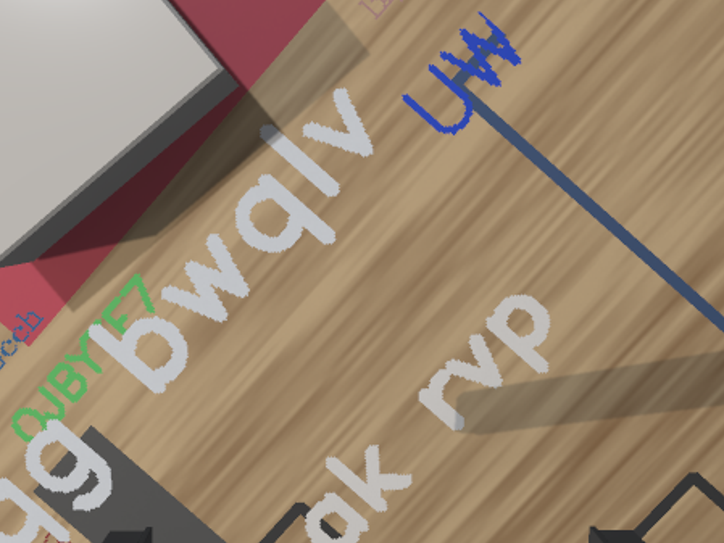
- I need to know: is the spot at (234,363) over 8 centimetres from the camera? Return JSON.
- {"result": true}
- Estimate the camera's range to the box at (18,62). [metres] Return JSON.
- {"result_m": 0.146}
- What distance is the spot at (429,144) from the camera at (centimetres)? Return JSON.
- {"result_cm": 17.2}
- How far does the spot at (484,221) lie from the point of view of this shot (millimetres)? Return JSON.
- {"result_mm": 174}
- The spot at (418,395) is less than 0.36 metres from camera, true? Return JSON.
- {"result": true}
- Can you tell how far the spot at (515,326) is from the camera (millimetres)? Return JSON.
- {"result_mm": 177}
